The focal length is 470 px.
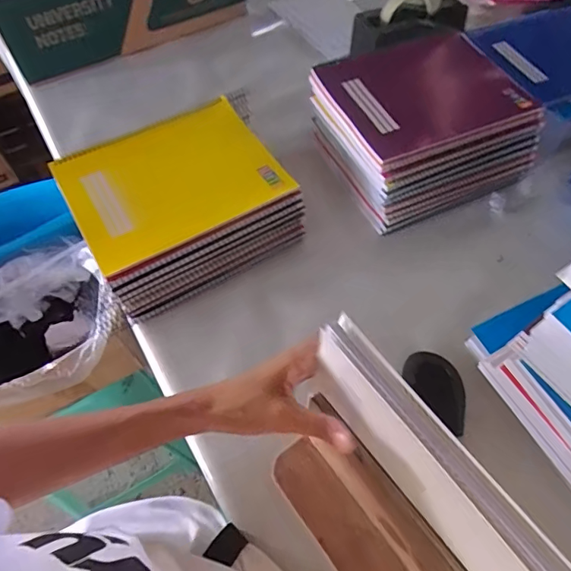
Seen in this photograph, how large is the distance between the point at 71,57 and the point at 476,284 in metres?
0.78

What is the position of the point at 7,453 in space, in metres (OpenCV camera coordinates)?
(-0.202, 0.122, 0.351)

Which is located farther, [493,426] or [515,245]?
[515,245]

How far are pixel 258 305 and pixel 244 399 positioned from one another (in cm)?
24.1

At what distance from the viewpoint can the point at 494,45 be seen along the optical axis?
71.2 centimetres

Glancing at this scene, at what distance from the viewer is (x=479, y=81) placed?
1.980ft

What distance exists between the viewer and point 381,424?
35.6 cm

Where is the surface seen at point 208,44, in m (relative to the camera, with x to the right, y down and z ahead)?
(-0.138, -0.433, 0.834)

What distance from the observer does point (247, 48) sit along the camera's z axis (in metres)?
0.83

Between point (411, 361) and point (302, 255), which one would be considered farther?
point (302, 255)

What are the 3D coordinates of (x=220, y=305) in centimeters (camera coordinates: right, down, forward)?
(-8.2, 2.5, 59.8)

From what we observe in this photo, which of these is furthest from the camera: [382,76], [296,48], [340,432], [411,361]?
[296,48]

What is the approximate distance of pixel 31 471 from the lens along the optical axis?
34.9 cm

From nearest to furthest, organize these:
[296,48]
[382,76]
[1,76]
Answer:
1. [382,76]
2. [296,48]
3. [1,76]

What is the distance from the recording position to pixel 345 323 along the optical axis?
1.170 ft

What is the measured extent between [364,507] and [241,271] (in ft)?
1.00

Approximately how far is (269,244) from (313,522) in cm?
31.7

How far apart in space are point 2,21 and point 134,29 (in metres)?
0.19

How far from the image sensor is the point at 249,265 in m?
0.61

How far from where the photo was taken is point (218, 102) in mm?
626

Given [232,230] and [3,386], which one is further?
[3,386]

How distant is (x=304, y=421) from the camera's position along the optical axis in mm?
363

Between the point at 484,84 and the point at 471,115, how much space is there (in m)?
0.05
